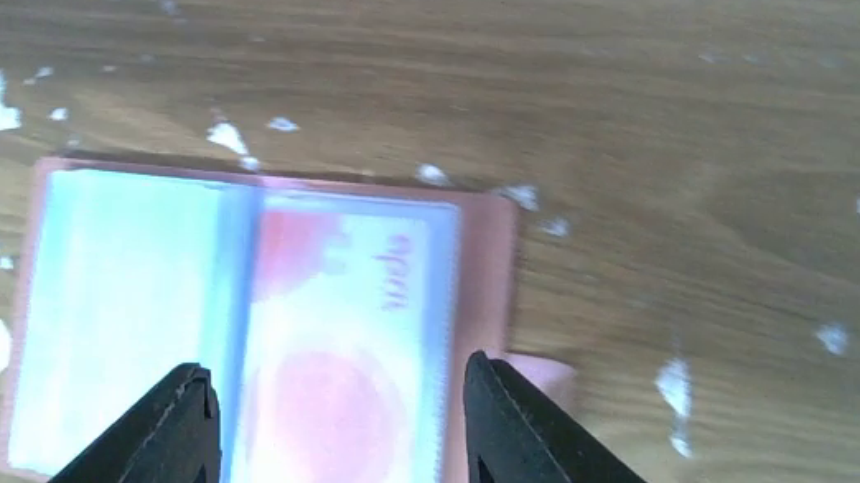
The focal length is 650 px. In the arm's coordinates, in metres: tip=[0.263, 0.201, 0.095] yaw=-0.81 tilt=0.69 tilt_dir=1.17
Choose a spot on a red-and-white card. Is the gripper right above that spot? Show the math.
Red-and-white card: at (336, 388)
Where the gripper would land: (432, 349)
Gap right in the image: about -0.027 m
Gap up in the image: about -0.011 m
Image right, in the arm's axes = (cos(yaw), sin(yaw)) = (cos(-0.81), sin(-0.81)) = (0.689, -0.724)
Image up, in the arm's axes = (-sin(yaw), cos(yaw)) = (0.724, 0.689)
Move = gap right * image right + gap up * image up = -0.027 * (0.689, -0.724) + (-0.011) * (0.724, 0.689) = (-0.027, 0.012) m
Goal = tip + move = (0.263, 0.201) + (-0.027, 0.012) = (0.236, 0.213) m
Length of the move = sqrt((-0.027)^2 + 0.012^2) = 0.030 m
Lined up (within 0.02 m)? 0.030 >= 0.02, so no
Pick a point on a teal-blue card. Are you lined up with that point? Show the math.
Teal-blue card: at (122, 305)
Where the gripper would land: (432, 349)
Gap right in the image: about -0.094 m
Gap up in the image: about 0.010 m
Image right, in the arm's axes = (cos(yaw), sin(yaw)) = (cos(-0.81), sin(-0.81)) = (0.689, -0.724)
Image up, in the arm's axes = (-sin(yaw), cos(yaw)) = (0.724, 0.689)
Move = gap right * image right + gap up * image up = -0.094 * (0.689, -0.724) + 0.010 * (0.724, 0.689) = (-0.058, 0.075) m
Goal = tip + move = (0.263, 0.201) + (-0.058, 0.075) = (0.205, 0.276) m
Length of the move = sqrt((-0.058)^2 + 0.075^2) = 0.095 m
Lined up (within 0.02 m)? 0.095 >= 0.02, so no
